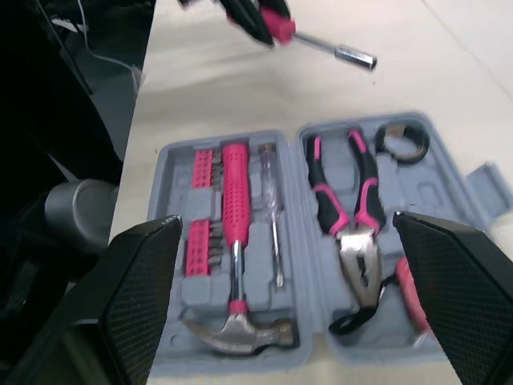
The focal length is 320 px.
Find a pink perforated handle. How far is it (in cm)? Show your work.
Position in the image: (236, 188)
Opposite edges: (222, 195), (248, 195)
Span in the image = 248 - 222 = 26 px
Actual span ≈ 2.1 cm
Depth = focal length * actual span / span in the image = 320 * 2.1 / 26 = 25.8 cm
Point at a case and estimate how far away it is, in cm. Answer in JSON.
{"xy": [430, 188], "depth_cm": 24.5}
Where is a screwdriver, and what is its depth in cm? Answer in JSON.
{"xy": [282, 28], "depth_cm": 27.2}
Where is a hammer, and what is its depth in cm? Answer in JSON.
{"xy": [241, 337], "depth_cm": 19.8}
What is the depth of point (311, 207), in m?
0.245
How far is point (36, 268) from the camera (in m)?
0.302
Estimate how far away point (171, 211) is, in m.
0.268
